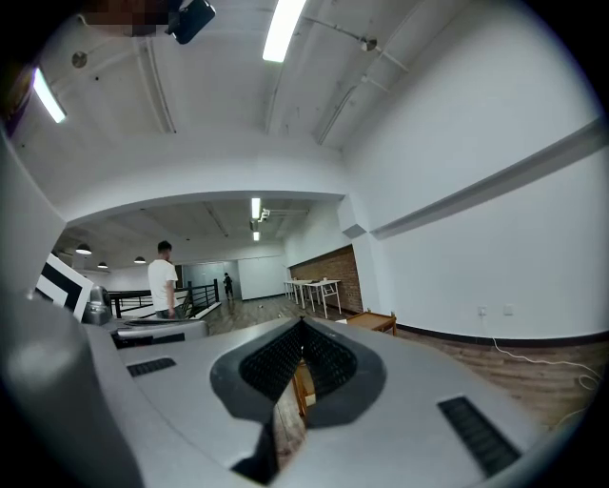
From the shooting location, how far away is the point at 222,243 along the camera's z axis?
5.927 meters

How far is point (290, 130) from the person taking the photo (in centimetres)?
197.3

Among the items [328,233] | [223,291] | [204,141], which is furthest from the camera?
[223,291]

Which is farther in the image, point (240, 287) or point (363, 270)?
point (240, 287)

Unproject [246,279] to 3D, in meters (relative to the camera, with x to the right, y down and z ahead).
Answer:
(-2.462, 1.399, 6.095)

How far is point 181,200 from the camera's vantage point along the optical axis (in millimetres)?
1471

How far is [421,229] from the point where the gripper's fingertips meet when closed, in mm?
1868

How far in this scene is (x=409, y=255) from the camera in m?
1.530

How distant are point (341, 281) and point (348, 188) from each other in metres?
1.918

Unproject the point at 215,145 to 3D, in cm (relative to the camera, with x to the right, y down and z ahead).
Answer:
(-122.5, -145.2, 159.7)

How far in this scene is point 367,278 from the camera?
2020 millimetres

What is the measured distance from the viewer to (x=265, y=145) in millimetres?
1831

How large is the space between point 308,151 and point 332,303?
3.343 metres

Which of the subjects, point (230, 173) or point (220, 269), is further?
point (220, 269)

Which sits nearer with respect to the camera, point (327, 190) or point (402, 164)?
point (402, 164)

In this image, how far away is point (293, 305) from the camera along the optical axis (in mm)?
4496

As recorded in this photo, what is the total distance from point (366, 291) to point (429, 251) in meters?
1.066

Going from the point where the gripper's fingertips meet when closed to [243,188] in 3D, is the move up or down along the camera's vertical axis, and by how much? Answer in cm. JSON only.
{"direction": "up", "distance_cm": 79.3}

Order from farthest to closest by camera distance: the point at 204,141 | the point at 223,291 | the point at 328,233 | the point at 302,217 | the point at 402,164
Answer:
the point at 223,291 > the point at 302,217 > the point at 328,233 > the point at 204,141 > the point at 402,164

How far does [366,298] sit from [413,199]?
4.985ft

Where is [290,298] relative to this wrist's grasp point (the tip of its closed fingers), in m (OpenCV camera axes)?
(-0.469, 2.011, 5.581)

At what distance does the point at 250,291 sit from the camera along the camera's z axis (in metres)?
6.071

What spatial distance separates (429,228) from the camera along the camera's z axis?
1261 millimetres

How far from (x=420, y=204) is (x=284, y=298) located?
18.908ft

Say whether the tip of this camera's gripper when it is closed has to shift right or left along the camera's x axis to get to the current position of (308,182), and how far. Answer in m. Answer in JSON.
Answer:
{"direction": "right", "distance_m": 0.098}

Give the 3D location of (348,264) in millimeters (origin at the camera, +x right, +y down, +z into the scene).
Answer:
(913, 321, 2751)

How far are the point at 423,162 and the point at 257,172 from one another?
1.934 meters
